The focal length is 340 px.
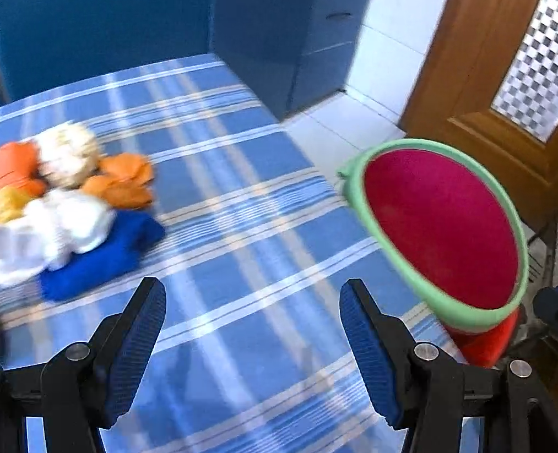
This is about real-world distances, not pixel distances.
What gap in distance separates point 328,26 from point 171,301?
109.7 cm

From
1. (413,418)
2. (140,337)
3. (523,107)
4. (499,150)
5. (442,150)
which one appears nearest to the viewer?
(413,418)

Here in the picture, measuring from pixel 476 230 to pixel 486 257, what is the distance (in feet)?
0.136

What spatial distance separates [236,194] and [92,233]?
12.5cm

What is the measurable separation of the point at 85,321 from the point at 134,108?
232 mm

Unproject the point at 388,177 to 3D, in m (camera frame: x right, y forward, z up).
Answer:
(0.141, 0.420, 0.061)

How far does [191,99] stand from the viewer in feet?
1.127

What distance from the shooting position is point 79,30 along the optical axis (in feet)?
1.445

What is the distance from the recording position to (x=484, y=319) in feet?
0.847

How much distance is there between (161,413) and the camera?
16.7cm

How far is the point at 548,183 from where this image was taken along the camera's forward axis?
94.6cm

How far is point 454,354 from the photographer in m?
0.216

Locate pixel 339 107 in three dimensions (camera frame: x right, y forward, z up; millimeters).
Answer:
(258, 1350, 494)

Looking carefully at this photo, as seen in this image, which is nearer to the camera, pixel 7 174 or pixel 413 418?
pixel 413 418

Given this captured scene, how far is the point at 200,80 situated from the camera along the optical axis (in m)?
0.371

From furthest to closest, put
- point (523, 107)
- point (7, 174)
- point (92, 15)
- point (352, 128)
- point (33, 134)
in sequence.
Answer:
1. point (352, 128)
2. point (523, 107)
3. point (92, 15)
4. point (33, 134)
5. point (7, 174)

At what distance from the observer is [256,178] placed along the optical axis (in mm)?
287

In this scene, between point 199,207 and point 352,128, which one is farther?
point 352,128

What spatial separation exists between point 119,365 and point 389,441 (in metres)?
0.180

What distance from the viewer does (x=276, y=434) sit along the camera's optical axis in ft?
0.564

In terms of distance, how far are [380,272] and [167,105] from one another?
26.8 centimetres

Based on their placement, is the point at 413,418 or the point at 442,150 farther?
the point at 442,150

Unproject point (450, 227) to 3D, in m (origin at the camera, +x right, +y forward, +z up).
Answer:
(0.249, 0.448, -0.005)
